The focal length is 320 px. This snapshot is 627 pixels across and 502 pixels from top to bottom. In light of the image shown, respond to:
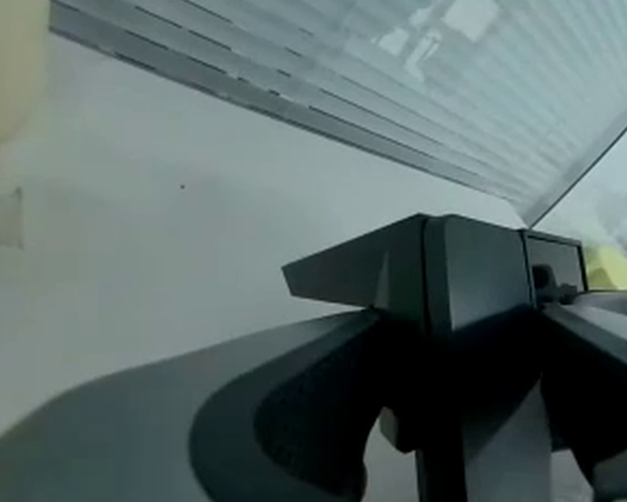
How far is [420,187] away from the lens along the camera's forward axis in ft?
1.265

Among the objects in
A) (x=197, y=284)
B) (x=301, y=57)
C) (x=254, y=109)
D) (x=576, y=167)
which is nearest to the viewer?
(x=197, y=284)

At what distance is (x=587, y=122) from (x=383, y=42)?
385 millimetres

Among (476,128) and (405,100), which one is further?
(476,128)

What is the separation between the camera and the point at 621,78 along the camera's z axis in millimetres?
297

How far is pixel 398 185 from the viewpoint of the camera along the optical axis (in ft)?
1.182

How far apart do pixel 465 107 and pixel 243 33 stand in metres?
0.261

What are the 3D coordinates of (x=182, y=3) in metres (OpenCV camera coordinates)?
(-0.122, -0.181, 0.230)

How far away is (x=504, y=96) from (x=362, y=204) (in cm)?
23.6

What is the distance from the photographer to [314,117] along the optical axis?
334 mm

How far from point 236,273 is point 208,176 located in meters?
0.070

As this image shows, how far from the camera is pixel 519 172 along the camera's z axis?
0.449 meters

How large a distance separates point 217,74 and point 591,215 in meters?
0.836

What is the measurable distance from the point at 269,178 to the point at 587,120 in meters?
0.487

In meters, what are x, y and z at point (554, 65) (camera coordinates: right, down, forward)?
(0.290, -0.227, 0.287)

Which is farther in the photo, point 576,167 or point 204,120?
point 576,167

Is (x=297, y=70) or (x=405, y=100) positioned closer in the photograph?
(x=297, y=70)

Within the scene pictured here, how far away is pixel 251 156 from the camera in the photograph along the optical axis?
0.264m

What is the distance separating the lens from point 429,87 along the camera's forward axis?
12.35 inches

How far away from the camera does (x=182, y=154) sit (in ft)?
0.753

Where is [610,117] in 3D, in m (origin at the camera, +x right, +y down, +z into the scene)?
(0.483, -0.202, 0.359)

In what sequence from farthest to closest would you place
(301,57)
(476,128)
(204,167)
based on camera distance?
(476,128), (301,57), (204,167)

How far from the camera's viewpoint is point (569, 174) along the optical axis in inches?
18.32
